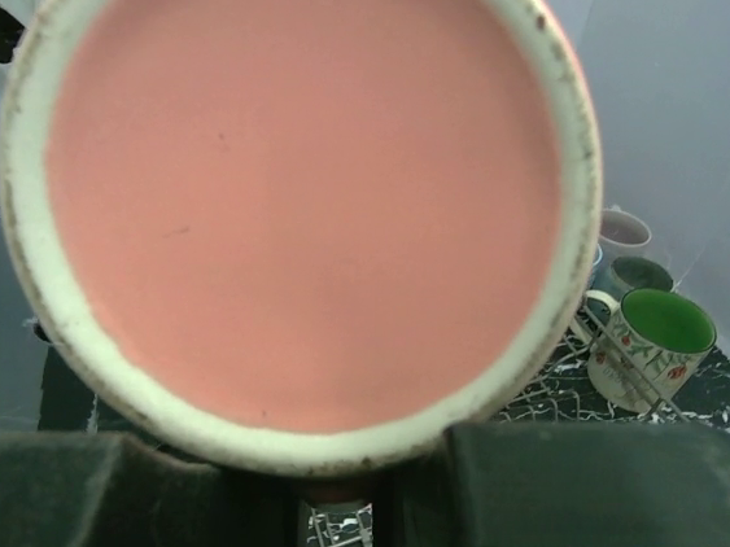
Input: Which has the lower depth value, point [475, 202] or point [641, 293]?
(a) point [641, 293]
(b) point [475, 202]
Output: b
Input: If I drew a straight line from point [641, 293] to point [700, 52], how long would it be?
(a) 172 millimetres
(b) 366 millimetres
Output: b
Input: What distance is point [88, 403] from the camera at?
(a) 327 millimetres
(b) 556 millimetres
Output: b
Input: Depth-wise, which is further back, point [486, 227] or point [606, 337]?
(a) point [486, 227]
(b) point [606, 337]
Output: b
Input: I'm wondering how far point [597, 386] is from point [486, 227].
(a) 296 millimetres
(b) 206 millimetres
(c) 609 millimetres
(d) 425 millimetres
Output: c
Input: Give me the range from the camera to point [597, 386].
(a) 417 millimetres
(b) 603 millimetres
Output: b
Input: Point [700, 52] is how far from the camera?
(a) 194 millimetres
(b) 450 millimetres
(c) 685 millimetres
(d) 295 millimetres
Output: c
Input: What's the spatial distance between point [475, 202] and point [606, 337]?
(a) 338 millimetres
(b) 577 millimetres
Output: b
